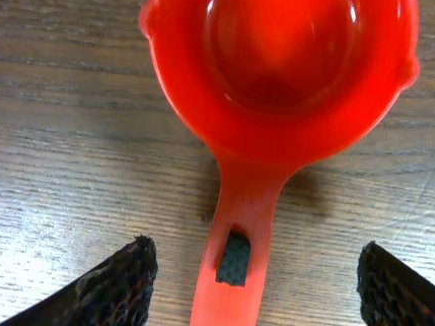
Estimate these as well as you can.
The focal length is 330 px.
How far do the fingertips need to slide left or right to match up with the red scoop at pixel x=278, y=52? right 0.2 inches
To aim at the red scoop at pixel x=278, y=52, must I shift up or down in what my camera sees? up
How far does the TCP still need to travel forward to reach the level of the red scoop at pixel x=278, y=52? about 1.2 inches
